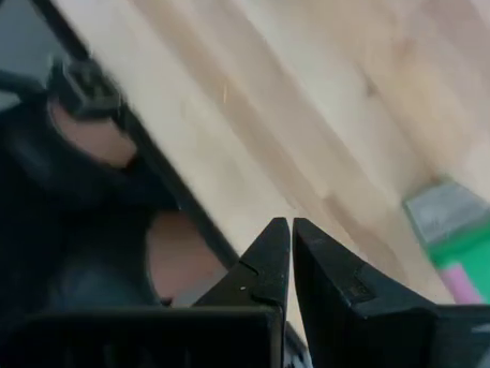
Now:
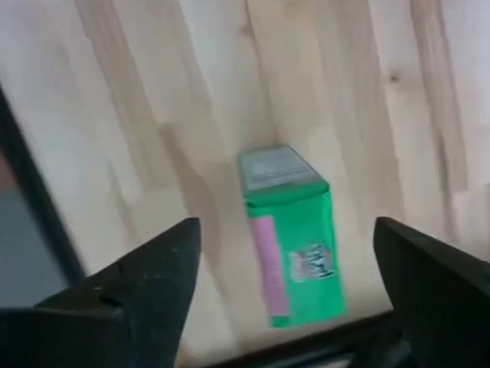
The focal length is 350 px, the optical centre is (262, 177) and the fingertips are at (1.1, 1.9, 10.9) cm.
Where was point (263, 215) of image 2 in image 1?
[449, 263]
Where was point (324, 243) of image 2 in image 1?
out of view
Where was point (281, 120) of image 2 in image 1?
[431, 156]
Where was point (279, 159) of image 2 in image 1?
[445, 197]
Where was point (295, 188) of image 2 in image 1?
[472, 231]
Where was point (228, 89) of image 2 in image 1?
[371, 146]
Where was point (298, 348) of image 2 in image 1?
out of view
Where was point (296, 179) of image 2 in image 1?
[470, 220]
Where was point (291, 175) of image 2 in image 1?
[463, 216]
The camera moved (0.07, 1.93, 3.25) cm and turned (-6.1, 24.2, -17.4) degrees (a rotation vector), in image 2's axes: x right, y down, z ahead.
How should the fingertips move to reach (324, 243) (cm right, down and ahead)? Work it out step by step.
Same point in image 1: out of view, so can't triangulate
Depth ≈ 16.5 cm
Right of the camera = (x - centre x) · depth / focal length = (324 - 262) · 16.5 / 350 = 2.9 cm
Down from the camera = (y - centre y) · depth / focal length = (243 - 177) · 16.5 / 350 = 3.1 cm
From the fingertips = (right, down, depth) - fingertips = (2.9, 3.1, 16.5) - (1.1, 1.9, 10.9) = (1.8, 1.2, 5.6) cm
Is that point where the fingertips would close? no
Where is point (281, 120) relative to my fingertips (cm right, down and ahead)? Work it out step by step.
Same point in image 1: (431, 156)
Lens distortion: small
With the camera's turn undone = (431, 156) rotated by (6.1, -24.2, 17.4) degrees = (278, 148)
Shift in y = 148 - 120 = 28 px
Pixels from centre = 148 - 177 = -29 px
Depth = (focal length · move down - pixels from centre · move ahead) / shift = (350 · 1.93 - (-29) · 3.25) / 28 = (675.5 - (-94.25)) / 28 = 769.75 / 28 = 27.5 cm
Right of the camera = (x - centre x) · depth / focal length = (281 - 262) · 27.5 / 350 = 1.5 cm
Down from the camera = (y - centre y) · depth / focal length = (120 - 177) · 27.5 / 350 = -4.5 cm
From the fingertips = (right, down, depth) - fingertips = (1.5, -4.5, 27.5) - (1.1, 1.9, 10.9) = (0.4, -6.4, 16.6) cm
Is that point where the fingertips would close? no
